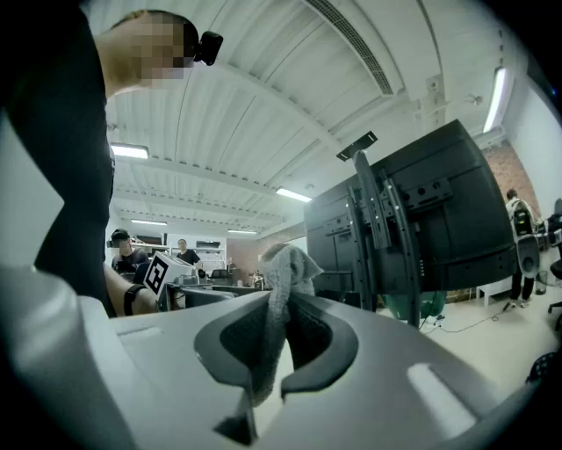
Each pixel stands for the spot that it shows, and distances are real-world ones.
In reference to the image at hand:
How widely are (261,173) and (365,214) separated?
2.316 meters

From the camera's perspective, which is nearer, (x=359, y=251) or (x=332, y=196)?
(x=359, y=251)

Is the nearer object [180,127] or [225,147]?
[180,127]

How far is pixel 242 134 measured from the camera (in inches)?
63.24

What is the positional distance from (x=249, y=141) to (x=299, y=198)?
4.766 feet

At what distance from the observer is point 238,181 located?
100.76 inches

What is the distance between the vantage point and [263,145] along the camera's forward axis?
1.847 m

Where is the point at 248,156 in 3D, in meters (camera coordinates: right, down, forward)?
(-0.554, -1.151, 2.049)

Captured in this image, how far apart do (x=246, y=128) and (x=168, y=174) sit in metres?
1.893

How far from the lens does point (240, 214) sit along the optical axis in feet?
13.580

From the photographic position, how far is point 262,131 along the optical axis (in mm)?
1604

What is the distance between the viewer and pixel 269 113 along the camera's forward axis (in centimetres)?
135.4

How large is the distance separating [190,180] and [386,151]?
3.908 meters

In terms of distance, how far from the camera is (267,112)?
4.396ft

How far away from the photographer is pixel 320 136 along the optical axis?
1569 millimetres

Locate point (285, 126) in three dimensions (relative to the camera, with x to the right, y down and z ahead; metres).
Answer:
(0.052, -1.339, 1.545)

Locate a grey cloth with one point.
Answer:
[279,302]

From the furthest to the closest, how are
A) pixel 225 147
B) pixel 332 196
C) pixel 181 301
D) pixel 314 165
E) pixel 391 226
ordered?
pixel 314 165 > pixel 225 147 > pixel 332 196 > pixel 391 226 > pixel 181 301
